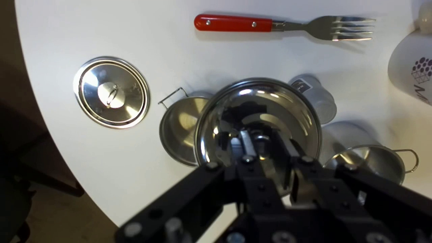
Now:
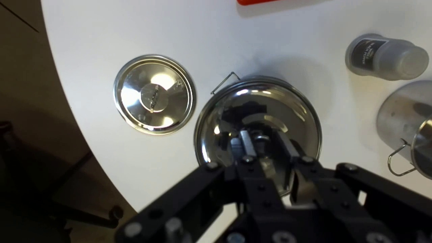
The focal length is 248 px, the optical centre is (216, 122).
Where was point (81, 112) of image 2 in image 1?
[42, 96]
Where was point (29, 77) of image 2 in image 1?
[8, 34]
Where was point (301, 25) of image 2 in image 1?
[250, 56]
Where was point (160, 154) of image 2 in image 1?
[113, 145]
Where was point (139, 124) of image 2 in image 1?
[97, 116]
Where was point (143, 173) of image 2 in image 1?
[96, 159]
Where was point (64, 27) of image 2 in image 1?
[33, 18]
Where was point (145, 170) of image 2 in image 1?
[98, 157]
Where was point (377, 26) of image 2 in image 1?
[314, 69]
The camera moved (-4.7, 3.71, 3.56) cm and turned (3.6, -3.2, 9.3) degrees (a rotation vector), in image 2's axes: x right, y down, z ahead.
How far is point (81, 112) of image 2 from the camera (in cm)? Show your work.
Same point in image 1: (42, 96)
Lens distortion: small
Corrected for the turn = (42, 96) rotated by (-3.6, 3.2, -9.3) degrees = (61, 139)
Parallax in y = 139 - 112 = 27 px
Pixels from centre = 139 - 122 = 17 px
Depth = (focal length * move down - pixels from centre * move ahead) / parallax = (248 * 3.71 - 17 * 3.56) / 27 = (920.08 - 60.52) / 27 = 859.56 / 27 = 31.8 cm
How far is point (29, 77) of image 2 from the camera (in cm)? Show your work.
Same point in image 1: (8, 34)
Lens distortion: small
Corrected for the turn = (8, 34) rotated by (-3.6, 3.2, -9.3) degrees = (24, 86)
Parallax in y = 86 - 77 = 9 px, too small to triangulate
Depth ≈ 113.3 cm
